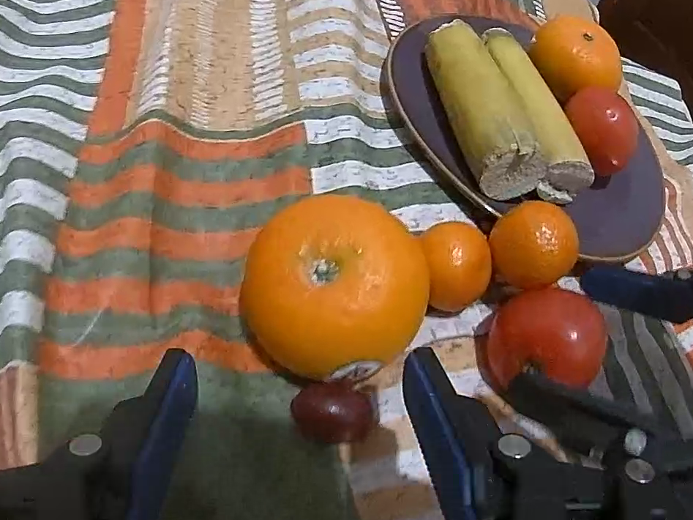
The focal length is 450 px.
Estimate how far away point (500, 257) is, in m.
0.161
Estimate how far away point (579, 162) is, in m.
0.190
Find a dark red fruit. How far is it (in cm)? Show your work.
Position in the image: (334, 412)
Edges: (290, 413), (375, 413)
Apparent size = 375 - 290 = 85 px
Actual size ≈ 2.8 cm
Depth = focal length × actual size / apparent size = 450 × 2.8 / 85 = 14.8 cm
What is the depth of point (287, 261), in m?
0.137
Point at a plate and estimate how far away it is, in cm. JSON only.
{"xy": [616, 211], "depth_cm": 21.5}
